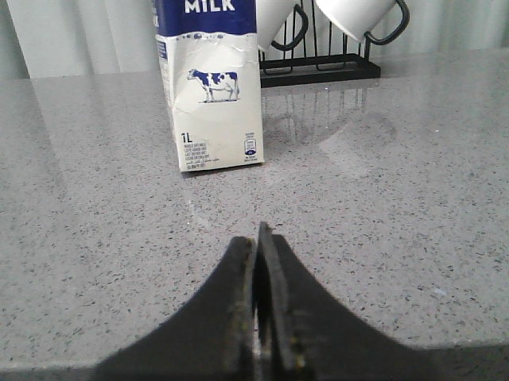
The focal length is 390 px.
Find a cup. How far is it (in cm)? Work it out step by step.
Pixel: (355, 16)
Edges: (332, 22), (408, 22)
Size in the image = 408 - 332 = 76 px
Actual size ≈ 9.9 cm
Depth = focal length · actual size / size in the image = 390 · 9.9 / 76 = 50.8 cm
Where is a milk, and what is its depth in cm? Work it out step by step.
Pixel: (207, 44)
Edges: (164, 86), (259, 80)
Size in the image = √((259 - 164)² + (86 - 80)²) = 95 px
Actual size ≈ 7.5 cm
Depth = focal length · actual size / size in the image = 390 · 7.5 / 95 = 30.8 cm
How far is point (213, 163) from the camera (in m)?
0.330
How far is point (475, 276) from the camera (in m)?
0.206
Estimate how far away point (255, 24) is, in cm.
29.5
